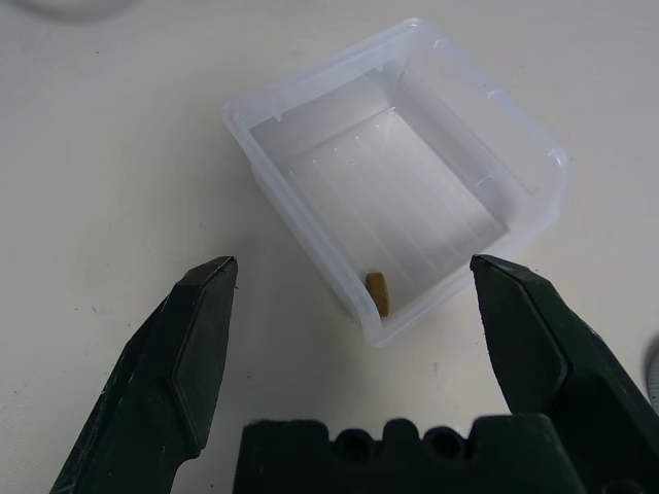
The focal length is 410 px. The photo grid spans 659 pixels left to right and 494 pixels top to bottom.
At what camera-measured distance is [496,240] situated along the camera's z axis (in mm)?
192

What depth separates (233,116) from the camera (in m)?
0.179

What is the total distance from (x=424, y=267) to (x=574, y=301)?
69mm

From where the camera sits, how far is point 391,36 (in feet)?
0.647

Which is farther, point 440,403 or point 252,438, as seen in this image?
point 440,403

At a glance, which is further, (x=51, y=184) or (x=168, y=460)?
(x=51, y=184)

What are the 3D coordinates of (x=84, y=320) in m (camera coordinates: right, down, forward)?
(-0.100, 0.031, 0.169)

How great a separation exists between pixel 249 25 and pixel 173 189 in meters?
0.123

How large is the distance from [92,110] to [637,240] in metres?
0.286

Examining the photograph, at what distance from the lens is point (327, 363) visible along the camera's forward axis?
0.546 feet

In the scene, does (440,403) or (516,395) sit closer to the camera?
(516,395)

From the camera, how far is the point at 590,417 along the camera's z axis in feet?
0.247

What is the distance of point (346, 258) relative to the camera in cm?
18.3

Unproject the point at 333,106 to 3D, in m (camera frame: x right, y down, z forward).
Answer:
(0.005, -0.073, 0.211)

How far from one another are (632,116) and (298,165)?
0.191 meters

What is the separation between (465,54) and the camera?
24.3cm

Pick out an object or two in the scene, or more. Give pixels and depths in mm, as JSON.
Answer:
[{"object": "box", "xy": [395, 169], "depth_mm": 207}]

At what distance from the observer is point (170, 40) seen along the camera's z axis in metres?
0.241
